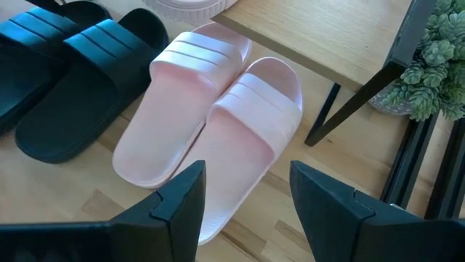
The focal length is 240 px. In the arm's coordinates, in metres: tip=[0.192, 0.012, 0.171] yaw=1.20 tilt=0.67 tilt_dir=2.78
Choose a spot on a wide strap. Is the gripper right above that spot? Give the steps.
Wide strap: pixel (267, 112)
Going straight down, the gripper lands at: (242, 192)
Offset right in the image ≈ 0.027 m
Offset up in the image ≈ 0.086 m
Image right, in the arm's axes = (cos(yaw), sin(yaw)) = (cos(1.20), sin(1.20)) = (0.362, 0.932)
Image up, in the arm's axes = (-sin(yaw), cos(yaw)) = (-0.932, 0.362)
Move = offset right × image right + offset up × image up = 0.027 × (0.362, 0.932) + 0.086 × (-0.932, 0.362) = (-0.070, 0.056) m
New position = tip + move = (0.192, 0.012) + (-0.070, 0.056) = (0.122, 0.068) m
Distance to move = √((-0.070)² + 0.056²) = 0.090 m
Lined up (within 0.02 m)? 0.090 ≥ 0.02, so no
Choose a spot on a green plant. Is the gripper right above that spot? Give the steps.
Green plant: pixel (429, 87)
Going straight down, the gripper lands at: (242, 192)
Offset right in the image ≈ 0.189 m
Offset up in the image ≈ 0.101 m
Image right, in the arm's axes = (cos(yaw), sin(yaw)) = (cos(1.20), sin(1.20)) = (0.362, 0.932)
Image up, in the arm's axes = (-sin(yaw), cos(yaw)) = (-0.932, 0.362)
Move = offset right × image right + offset up × image up = 0.189 × (0.362, 0.932) + 0.101 × (-0.932, 0.362) = (-0.026, 0.213) m
New position = tip + move = (0.192, 0.012) + (-0.026, 0.213) = (0.166, 0.225) m
Distance to move = √((-0.026)² + 0.213²) = 0.215 m
Lined up (within 0.02 m)? 0.215 ≥ 0.02, so no
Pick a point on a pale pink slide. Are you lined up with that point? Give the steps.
Pale pink slide: pixel (191, 11)
Going straight down, the gripper lands at: (242, 192)
Offset right in the image ≈ -0.041 m
Offset up in the image ≈ 0.118 m
Image right, in the arm's axes = (cos(yaw), sin(yaw)) = (cos(1.20), sin(1.20)) = (0.362, 0.932)
Image up, in the arm's axes = (-sin(yaw), cos(yaw)) = (-0.932, 0.362)
Move = offset right × image right + offset up × image up = -0.041 × (0.362, 0.932) + 0.118 × (-0.932, 0.362) = (-0.125, 0.005) m
New position = tip + move = (0.192, 0.012) + (-0.125, 0.005) = (0.067, 0.017) m
Distance to move = √((-0.125)² + 0.005²) = 0.125 m
Lined up (within 0.02 m)? 0.125 ≥ 0.02, so no
